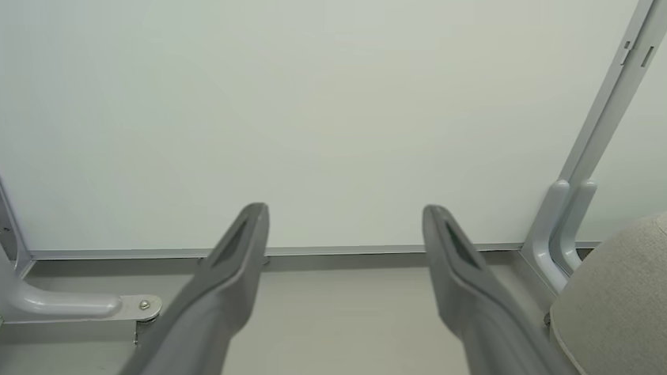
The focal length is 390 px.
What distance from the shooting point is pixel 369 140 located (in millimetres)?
650

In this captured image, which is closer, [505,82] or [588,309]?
[588,309]

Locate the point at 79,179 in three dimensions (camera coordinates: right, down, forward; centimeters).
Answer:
(-40.3, -1.4, 60.3)

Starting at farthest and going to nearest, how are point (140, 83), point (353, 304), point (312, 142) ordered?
point (353, 304) → point (312, 142) → point (140, 83)

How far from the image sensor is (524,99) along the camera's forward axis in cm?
65.9

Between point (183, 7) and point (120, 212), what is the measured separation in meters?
0.35

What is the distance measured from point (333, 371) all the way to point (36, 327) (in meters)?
0.51

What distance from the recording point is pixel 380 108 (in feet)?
2.06

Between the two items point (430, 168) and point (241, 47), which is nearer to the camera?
point (241, 47)

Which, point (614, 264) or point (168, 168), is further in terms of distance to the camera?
point (168, 168)

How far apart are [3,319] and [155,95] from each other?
404 mm

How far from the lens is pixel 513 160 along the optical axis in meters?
0.72

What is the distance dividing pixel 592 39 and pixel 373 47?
1.203ft

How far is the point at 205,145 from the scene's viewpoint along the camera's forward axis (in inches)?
24.01

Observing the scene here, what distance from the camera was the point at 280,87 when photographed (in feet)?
1.92

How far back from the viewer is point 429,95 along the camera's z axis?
63.0cm

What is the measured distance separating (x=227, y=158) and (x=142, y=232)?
0.693 feet

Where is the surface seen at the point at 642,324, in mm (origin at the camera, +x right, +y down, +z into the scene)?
(378, 166, 436)

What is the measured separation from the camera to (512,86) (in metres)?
0.65

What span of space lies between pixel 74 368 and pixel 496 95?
0.81 meters

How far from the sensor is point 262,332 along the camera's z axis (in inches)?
26.07

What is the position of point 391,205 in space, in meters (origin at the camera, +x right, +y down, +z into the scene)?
(0.110, 0.034, 0.723)

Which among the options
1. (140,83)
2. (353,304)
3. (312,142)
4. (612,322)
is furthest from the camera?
(353,304)
